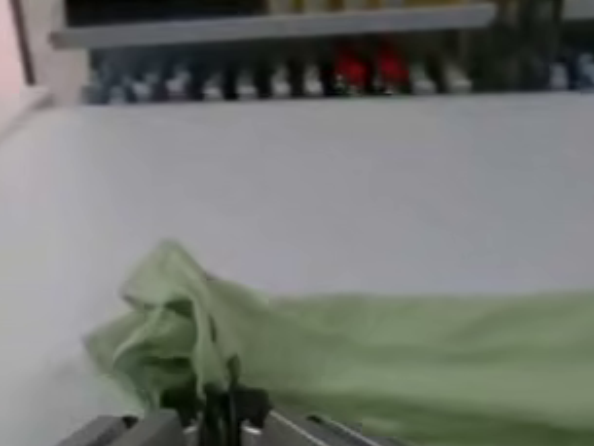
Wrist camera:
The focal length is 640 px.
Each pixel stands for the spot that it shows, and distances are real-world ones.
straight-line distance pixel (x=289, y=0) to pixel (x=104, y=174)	96.7 cm
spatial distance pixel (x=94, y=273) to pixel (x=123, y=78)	129.5 cm
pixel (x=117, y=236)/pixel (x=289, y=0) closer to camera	pixel (x=117, y=236)
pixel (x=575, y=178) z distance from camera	42.2 cm
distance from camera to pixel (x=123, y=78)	151.2 cm
